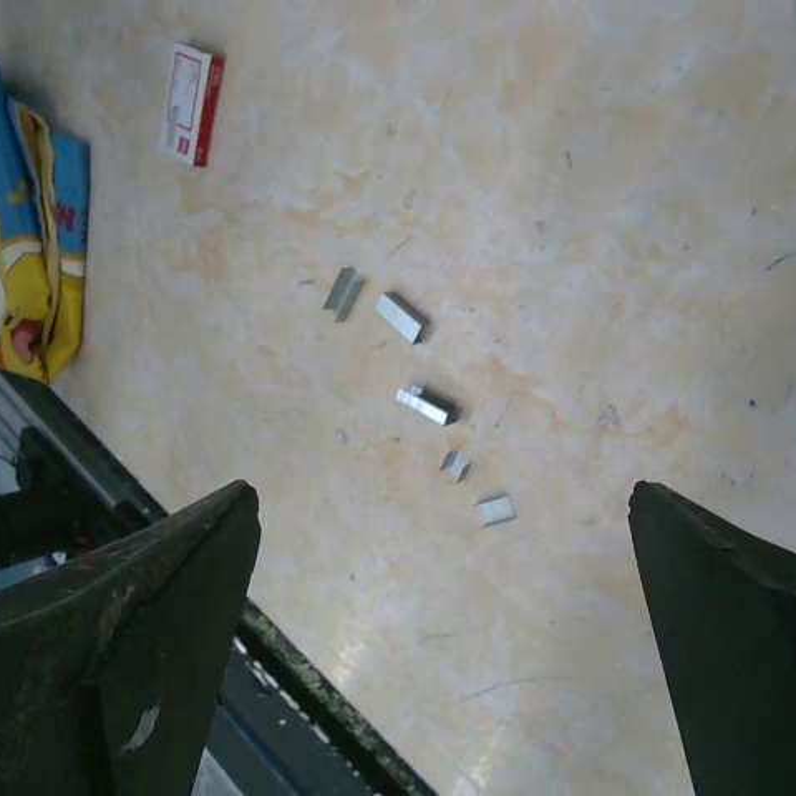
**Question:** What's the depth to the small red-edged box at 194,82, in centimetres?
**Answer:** That's 40.2 cm.

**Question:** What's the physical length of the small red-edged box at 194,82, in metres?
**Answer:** Looks like 0.068 m.

